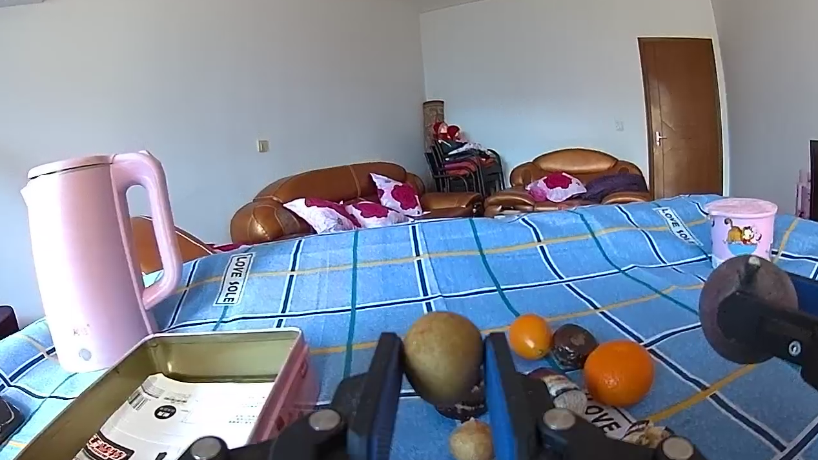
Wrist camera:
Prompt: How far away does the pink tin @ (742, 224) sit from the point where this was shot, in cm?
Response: 36.7 cm, roughly.

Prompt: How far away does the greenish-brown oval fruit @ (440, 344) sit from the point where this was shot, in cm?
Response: 10.9 cm, roughly.

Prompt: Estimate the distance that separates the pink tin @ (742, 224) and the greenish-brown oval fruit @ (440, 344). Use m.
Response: Estimated: 0.441 m.

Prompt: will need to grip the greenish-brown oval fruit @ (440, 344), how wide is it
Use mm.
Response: I'd put it at 22 mm.

